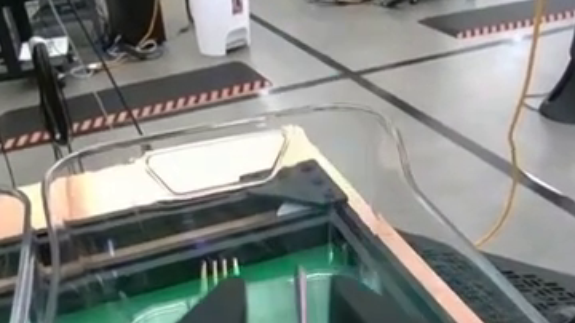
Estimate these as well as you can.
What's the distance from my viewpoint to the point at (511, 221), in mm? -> ~1806 millimeters.
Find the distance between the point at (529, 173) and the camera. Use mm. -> ~2074 millimeters.
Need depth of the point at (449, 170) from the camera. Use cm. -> ~209.9 centimeters.
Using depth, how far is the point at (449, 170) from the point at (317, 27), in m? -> ~2.039 meters.
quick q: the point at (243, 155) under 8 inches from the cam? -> No.
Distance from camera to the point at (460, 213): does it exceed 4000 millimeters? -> No.
